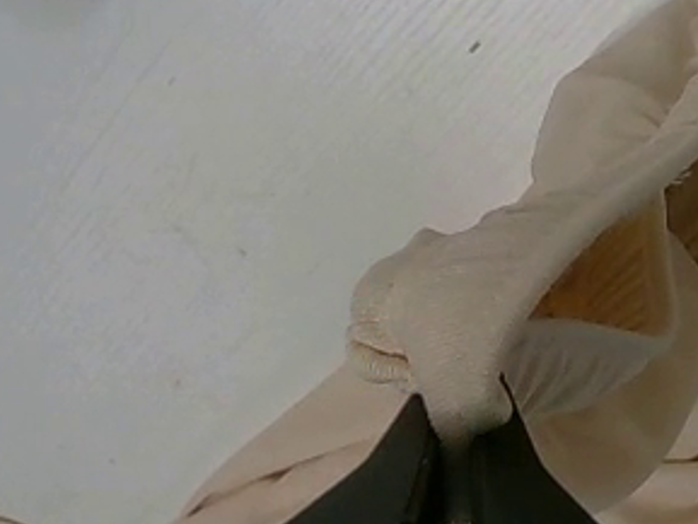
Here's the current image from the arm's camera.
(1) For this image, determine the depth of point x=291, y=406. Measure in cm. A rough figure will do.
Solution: 39 centimeters.
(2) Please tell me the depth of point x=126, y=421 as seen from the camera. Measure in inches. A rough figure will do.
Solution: 17 inches.
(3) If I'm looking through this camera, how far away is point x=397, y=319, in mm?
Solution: 141 millimeters.
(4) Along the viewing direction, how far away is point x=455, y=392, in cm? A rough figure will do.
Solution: 13 centimeters.
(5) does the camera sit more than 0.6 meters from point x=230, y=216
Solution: No.
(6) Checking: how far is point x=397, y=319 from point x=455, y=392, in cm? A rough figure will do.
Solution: 2 centimeters.
